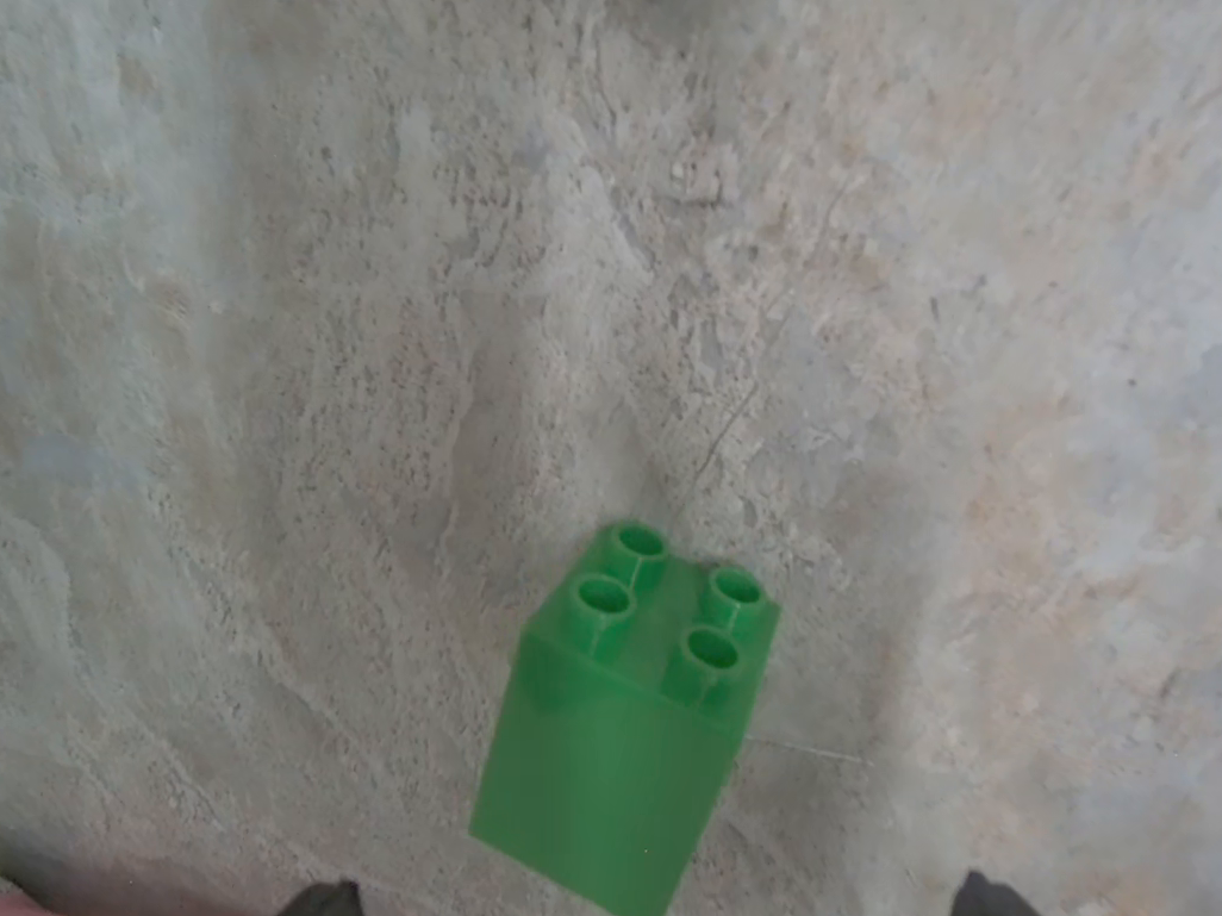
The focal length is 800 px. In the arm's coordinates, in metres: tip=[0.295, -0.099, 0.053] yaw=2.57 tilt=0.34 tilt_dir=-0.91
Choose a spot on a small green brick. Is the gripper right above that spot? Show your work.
Small green brick: pixel (648, 645)
Spot straight below the gripper: (742, 691)
Offset right in the image ≈ -0.009 m
Offset up in the image ≈ 0.021 m
Image right, in the arm's axes = (cos(yaw), sin(yaw)) = (cos(2.57), sin(2.57)) = (-0.841, 0.541)
Image up, in the arm's axes = (-sin(yaw), cos(yaw)) = (-0.541, -0.841)
Move = offset right × image right + offset up × image up = -0.009 × (-0.841, 0.541) + 0.021 × (-0.541, -0.841) = (-0.004, -0.023) m
Target = tip + move = (0.295, -0.099) + (-0.004, -0.023) = (0.291, -0.122) m
Distance to move = √((-0.004)² + (-0.023)²) = 0.023 m
Lined up (within 0.02 m)? 0.023 ≥ 0.02, so no
